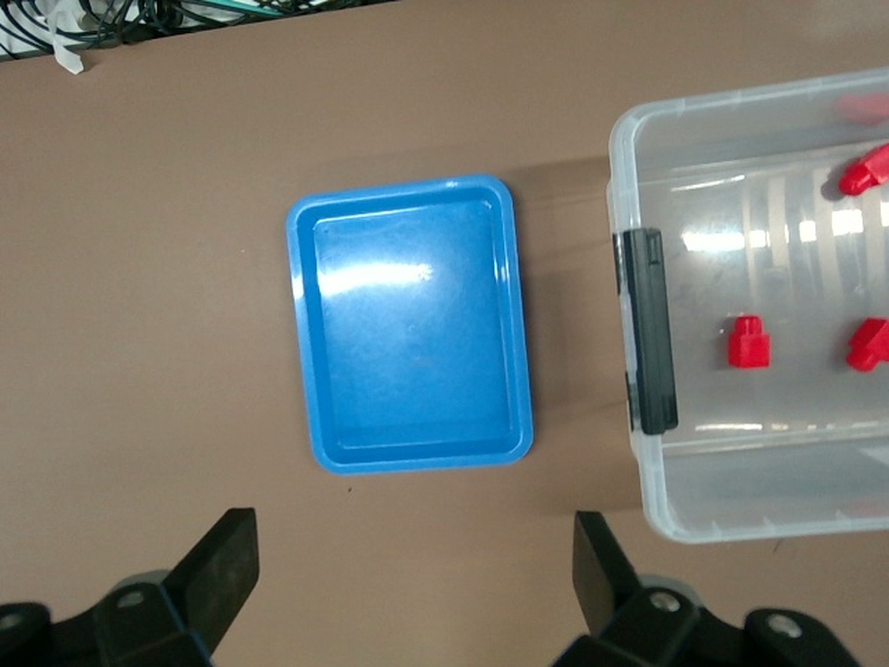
> which one is shorter in length in real life, the blue tray at (406,270) or the tiny red plastic block at (748,341)?
the tiny red plastic block
> camera frame: the location of the tiny red plastic block at (748,341) relative to the blue tray at (406,270), as left/right, up/down, forward/back distances? Measure in inches.
14.8 inches to the right, then 3.3 inches down, then 2.5 inches back
